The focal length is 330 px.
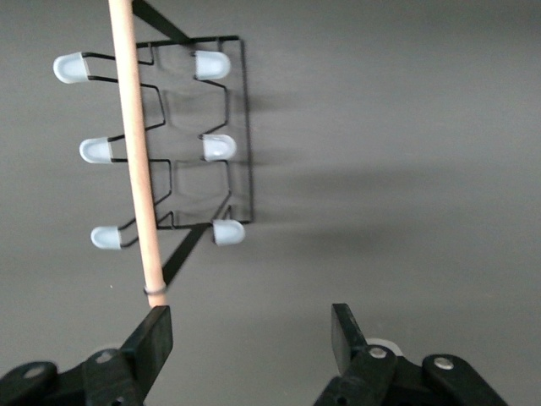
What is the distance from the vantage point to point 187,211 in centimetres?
43.7

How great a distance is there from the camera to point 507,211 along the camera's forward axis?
0.43 metres

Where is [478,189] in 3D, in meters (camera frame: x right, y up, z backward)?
(0.268, 0.022, -0.424)

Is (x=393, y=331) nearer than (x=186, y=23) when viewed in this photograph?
No

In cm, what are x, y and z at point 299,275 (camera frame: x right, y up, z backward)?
(3.7, -9.6, -45.9)

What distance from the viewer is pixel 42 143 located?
0.42m

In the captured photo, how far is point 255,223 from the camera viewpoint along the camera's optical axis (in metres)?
0.44

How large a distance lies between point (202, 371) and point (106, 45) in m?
0.47

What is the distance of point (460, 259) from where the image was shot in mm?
449

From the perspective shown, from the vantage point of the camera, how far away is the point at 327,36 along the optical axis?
14.94 inches

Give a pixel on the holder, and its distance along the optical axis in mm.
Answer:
[221, 148], 264 mm

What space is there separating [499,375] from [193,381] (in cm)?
47.1

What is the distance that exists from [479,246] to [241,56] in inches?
15.73

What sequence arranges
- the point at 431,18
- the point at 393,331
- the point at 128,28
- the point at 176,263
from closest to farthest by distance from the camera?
the point at 128,28 < the point at 176,263 < the point at 431,18 < the point at 393,331

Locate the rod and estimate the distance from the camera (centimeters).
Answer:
(140, 160), 23.5 centimeters

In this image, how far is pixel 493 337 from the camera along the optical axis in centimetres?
48.1

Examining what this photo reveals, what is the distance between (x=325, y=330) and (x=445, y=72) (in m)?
0.38

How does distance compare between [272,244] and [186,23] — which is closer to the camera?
[186,23]

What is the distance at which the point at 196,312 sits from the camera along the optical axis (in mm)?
476
